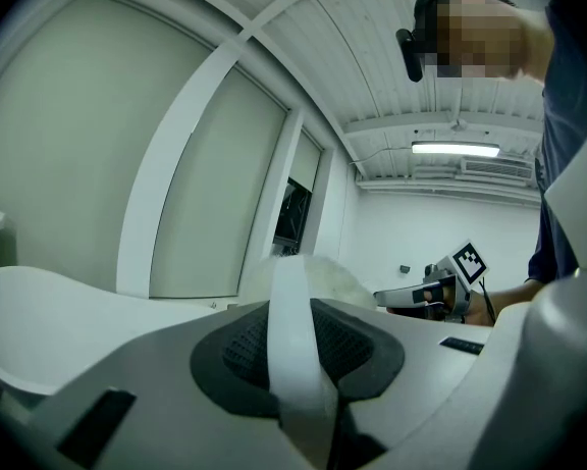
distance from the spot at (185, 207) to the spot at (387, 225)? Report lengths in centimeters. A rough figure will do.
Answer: 309 cm.
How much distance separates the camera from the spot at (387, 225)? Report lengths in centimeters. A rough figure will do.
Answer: 269 cm.
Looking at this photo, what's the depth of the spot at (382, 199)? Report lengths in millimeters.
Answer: 2805 mm.
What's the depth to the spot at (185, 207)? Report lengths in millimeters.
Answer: 942 mm.
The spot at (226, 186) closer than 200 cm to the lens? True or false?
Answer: True.
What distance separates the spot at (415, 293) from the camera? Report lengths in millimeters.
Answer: 193 mm.
